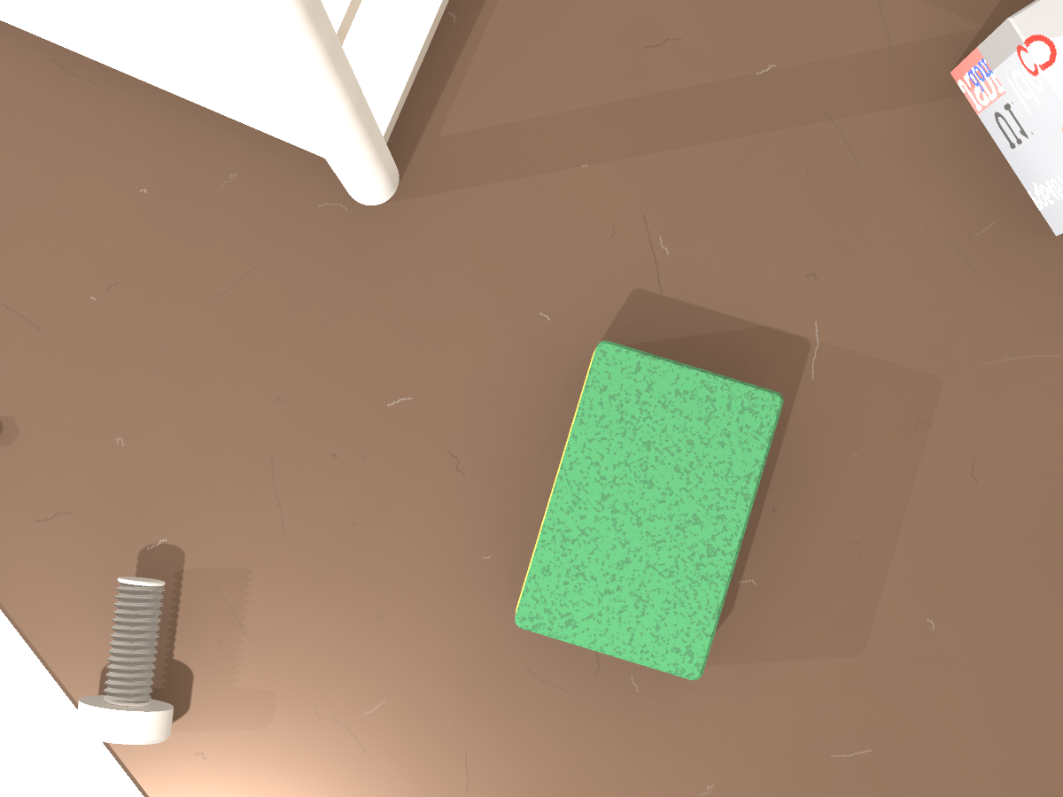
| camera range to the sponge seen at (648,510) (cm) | 54 |
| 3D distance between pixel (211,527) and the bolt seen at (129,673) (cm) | 6 |
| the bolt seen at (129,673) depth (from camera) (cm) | 56 |
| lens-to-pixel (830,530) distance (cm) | 58 |
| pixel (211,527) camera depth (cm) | 58 |
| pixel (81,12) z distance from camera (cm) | 57 |
